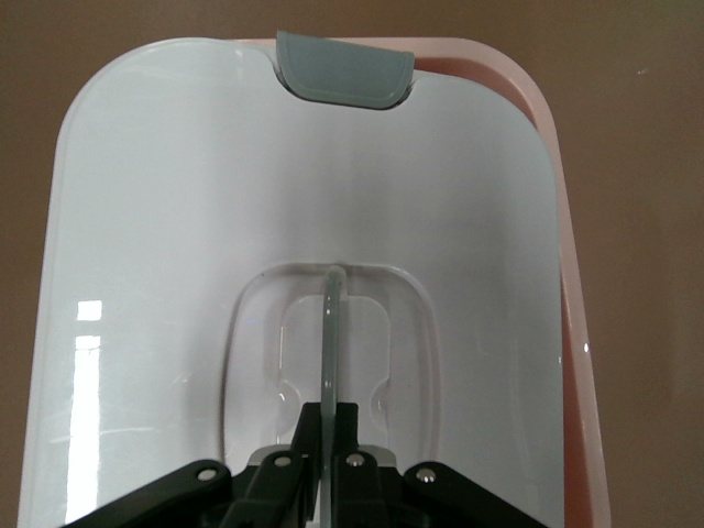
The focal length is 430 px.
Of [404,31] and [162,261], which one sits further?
[404,31]

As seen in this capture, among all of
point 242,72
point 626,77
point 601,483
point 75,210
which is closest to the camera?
point 75,210

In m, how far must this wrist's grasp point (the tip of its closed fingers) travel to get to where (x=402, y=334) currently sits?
0.06

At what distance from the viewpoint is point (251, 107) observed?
190 millimetres

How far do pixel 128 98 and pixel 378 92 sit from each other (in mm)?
106

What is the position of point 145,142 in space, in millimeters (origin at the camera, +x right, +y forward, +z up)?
(-88, 178, 53)

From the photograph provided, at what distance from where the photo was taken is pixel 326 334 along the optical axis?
185mm

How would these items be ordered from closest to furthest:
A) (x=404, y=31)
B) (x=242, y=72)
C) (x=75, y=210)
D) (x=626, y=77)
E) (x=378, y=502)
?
(x=378, y=502)
(x=75, y=210)
(x=242, y=72)
(x=404, y=31)
(x=626, y=77)

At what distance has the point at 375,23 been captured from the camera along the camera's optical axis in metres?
0.37

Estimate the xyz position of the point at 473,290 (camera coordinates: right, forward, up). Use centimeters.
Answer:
(5.6, 20.4, -1.1)

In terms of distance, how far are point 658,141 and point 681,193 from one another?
57mm

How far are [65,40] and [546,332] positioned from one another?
0.39 meters

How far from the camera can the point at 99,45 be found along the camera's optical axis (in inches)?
12.86

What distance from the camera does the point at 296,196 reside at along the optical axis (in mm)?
198

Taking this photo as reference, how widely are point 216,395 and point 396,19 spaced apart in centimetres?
34.9

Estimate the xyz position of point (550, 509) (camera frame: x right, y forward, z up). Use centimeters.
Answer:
(8.7, 18.9, -10.8)

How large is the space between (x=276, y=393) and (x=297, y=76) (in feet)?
0.47

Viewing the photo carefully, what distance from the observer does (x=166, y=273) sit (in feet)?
0.60

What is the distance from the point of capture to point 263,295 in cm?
19.9

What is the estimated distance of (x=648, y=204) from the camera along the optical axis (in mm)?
418

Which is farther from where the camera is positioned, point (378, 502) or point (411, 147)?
point (411, 147)

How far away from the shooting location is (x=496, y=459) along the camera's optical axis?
194 mm

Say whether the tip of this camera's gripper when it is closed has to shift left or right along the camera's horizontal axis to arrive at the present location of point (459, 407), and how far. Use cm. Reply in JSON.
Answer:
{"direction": "right", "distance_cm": 5.9}

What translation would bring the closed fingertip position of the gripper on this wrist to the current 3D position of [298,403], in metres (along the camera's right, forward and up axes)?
(-0.016, 0.034, 0.000)

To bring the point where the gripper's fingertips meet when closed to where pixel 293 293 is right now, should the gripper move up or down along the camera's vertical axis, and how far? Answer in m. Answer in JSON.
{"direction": "up", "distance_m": 0.051}

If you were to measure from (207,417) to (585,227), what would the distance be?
1.220 ft

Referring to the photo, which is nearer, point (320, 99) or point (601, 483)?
point (320, 99)
